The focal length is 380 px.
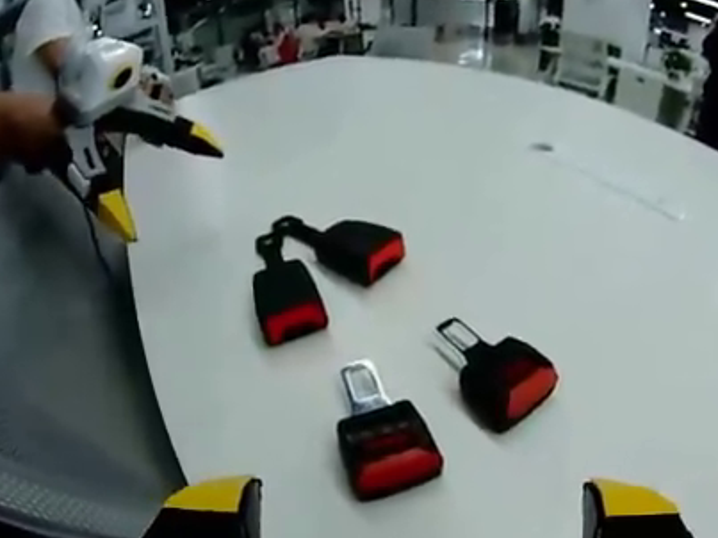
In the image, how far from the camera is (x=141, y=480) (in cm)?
19.5

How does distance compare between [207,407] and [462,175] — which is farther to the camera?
[462,175]

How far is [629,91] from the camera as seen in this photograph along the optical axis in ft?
6.858

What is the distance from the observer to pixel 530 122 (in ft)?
2.222

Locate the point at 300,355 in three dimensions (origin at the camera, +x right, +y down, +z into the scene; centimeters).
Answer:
(-4.5, 6.3, 27.4)

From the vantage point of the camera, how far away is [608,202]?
1.340 feet

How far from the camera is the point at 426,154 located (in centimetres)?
54.8

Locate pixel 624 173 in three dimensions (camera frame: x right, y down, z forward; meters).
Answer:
(0.412, -0.163, 0.478)

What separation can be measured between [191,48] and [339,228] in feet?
18.425

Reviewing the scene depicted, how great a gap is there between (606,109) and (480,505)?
1.045 m

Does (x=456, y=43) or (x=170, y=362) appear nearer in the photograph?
(x=170, y=362)

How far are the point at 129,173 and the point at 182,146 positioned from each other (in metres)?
0.535

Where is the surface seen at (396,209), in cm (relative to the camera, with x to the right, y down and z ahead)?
(4.2, -6.8, 42.3)

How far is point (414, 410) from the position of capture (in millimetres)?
204

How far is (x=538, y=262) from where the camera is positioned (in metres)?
0.326

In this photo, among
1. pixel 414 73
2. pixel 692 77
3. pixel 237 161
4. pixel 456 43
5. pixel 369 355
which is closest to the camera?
pixel 369 355

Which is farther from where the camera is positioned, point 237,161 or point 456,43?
point 456,43

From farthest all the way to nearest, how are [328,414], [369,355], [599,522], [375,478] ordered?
[369,355], [328,414], [375,478], [599,522]

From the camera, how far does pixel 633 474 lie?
0.160m

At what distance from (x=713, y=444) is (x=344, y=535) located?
259 millimetres

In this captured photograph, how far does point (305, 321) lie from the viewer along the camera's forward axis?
274 mm

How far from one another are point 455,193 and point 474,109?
1.385 ft

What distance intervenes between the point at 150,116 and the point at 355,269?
9.90 inches
